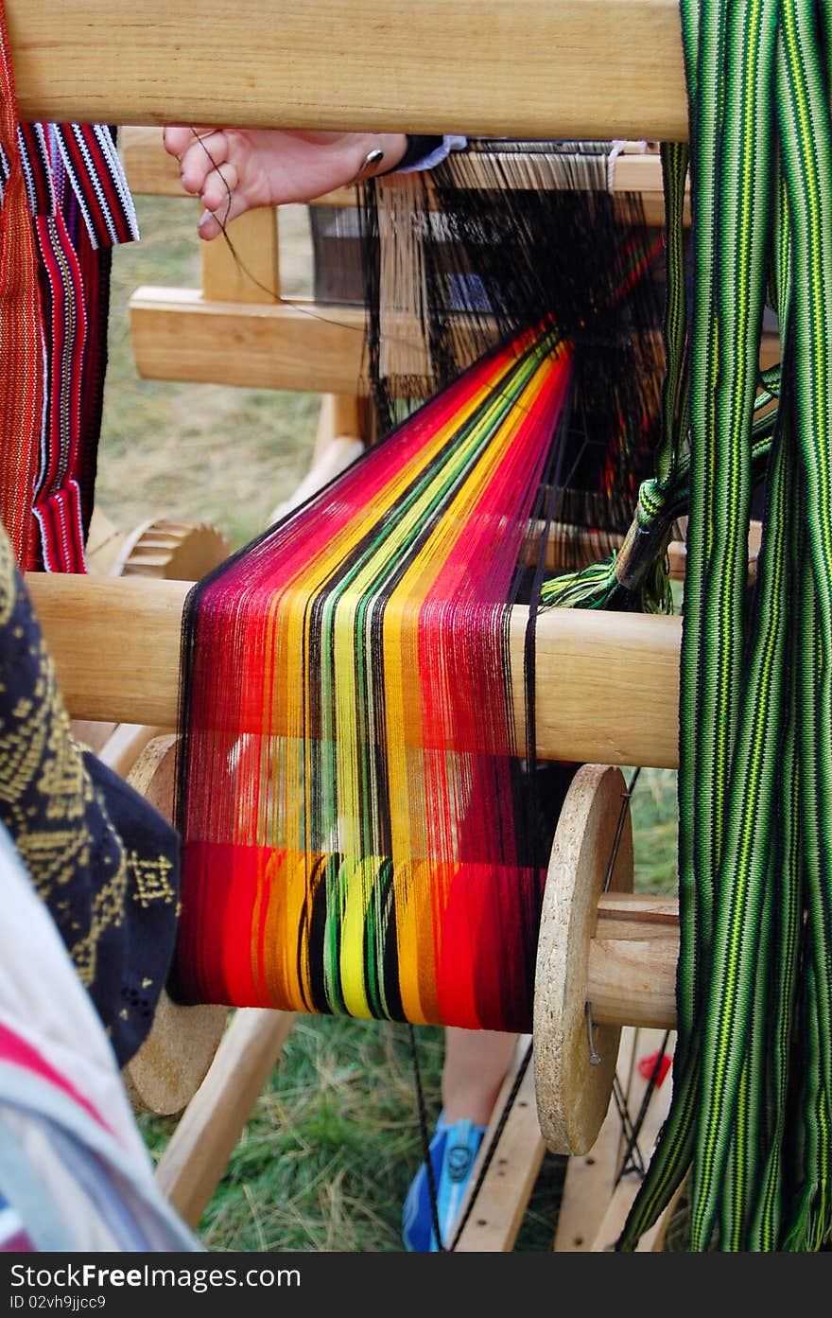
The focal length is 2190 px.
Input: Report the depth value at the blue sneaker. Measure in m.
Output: about 2.23 m
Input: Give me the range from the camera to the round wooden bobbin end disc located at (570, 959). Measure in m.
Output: about 1.35 m
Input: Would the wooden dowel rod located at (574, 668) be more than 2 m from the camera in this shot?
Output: no
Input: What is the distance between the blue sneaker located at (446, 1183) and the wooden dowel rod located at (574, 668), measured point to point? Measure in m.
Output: about 0.97 m
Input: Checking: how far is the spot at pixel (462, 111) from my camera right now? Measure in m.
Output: about 1.33 m
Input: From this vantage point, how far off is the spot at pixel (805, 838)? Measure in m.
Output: about 1.37 m
